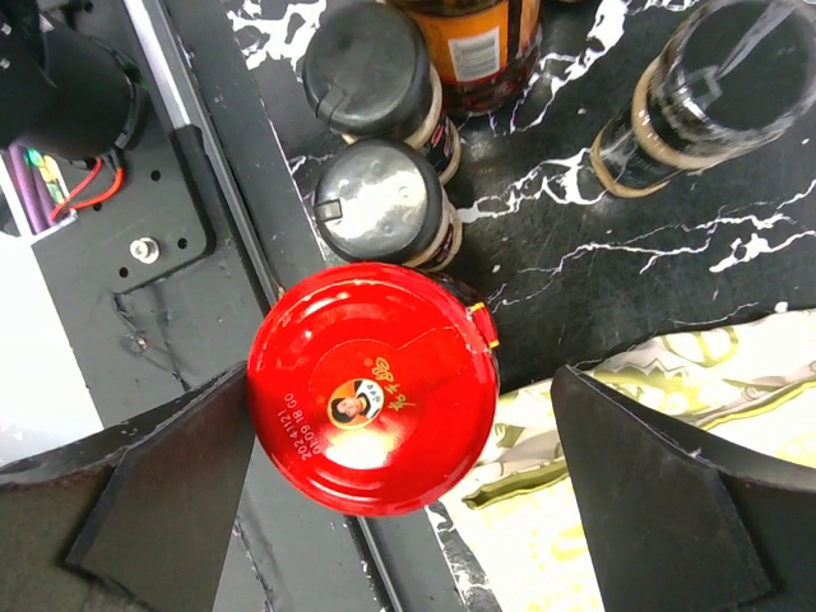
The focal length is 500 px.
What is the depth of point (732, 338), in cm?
22.0
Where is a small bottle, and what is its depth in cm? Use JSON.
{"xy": [729, 83], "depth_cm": 13.3}
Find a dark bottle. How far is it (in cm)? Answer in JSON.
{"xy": [482, 41], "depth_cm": 17.3}
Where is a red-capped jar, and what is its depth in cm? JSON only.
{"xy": [372, 366], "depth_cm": 12.0}
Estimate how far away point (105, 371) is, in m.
0.288
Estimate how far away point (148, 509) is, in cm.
8.3
